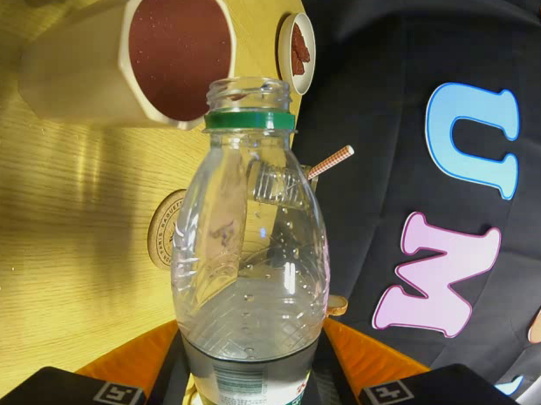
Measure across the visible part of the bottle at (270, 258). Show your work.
Real size ≈ 5.8 cm
Endpoints: (171, 258), (328, 258)
Apparent size = 328 − 171 = 157 px
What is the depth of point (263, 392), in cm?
9.6
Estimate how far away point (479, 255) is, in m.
0.541
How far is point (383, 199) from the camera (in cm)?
63.0
